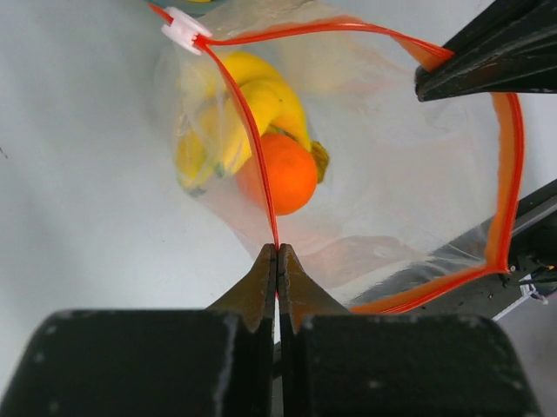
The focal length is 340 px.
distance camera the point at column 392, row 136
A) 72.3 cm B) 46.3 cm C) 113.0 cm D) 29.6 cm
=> B) 46.3 cm
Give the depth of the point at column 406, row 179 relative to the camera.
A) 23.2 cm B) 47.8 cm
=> B) 47.8 cm
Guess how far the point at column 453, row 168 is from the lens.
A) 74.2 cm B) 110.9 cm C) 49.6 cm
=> C) 49.6 cm
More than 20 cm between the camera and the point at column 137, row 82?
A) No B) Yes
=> B) Yes
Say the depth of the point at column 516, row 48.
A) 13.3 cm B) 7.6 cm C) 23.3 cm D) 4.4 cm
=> A) 13.3 cm
